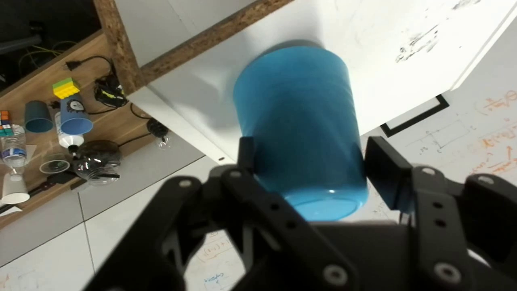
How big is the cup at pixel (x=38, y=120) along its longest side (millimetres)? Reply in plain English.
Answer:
Roughly 102mm at its longest.
